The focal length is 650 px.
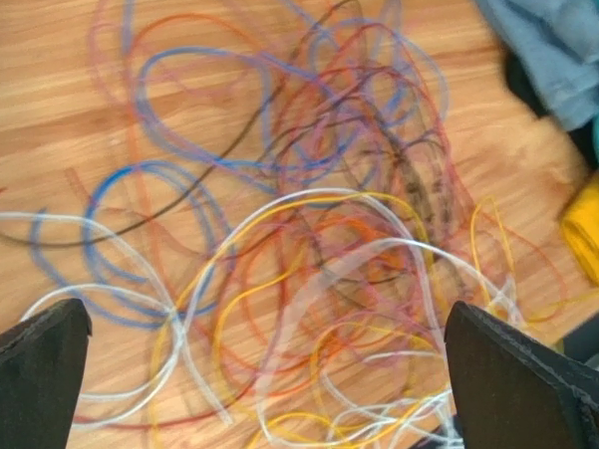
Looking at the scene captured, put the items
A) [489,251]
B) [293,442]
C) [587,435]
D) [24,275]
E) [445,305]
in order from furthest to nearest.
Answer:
[489,251]
[445,305]
[293,442]
[24,275]
[587,435]

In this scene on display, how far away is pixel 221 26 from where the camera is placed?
444mm

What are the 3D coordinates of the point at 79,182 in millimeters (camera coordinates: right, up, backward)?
(-125, 24, -361)

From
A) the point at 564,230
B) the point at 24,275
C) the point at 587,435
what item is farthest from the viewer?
the point at 564,230

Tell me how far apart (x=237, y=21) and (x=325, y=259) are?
0.177 meters

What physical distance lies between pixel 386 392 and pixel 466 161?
0.210 metres

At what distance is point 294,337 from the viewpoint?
0.409 meters

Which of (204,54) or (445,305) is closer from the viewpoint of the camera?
(204,54)

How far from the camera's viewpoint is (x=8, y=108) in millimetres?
351

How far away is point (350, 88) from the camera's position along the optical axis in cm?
49.2

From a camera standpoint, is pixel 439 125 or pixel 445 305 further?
pixel 439 125

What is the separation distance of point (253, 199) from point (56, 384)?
11.77 inches

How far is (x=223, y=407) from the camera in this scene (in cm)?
37.1

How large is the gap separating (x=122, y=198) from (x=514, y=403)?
30.0cm

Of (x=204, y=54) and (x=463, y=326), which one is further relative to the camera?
(x=204, y=54)

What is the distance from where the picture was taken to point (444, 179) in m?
0.520

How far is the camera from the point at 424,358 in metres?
0.459

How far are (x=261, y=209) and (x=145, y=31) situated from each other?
5.34 inches

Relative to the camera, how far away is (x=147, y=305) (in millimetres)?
363

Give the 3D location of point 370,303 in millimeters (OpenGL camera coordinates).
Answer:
(48, -54, -446)

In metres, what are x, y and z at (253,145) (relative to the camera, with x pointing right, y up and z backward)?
(-0.031, 0.052, -0.431)

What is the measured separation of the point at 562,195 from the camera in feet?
1.962

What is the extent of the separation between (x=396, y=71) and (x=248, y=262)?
0.216 m
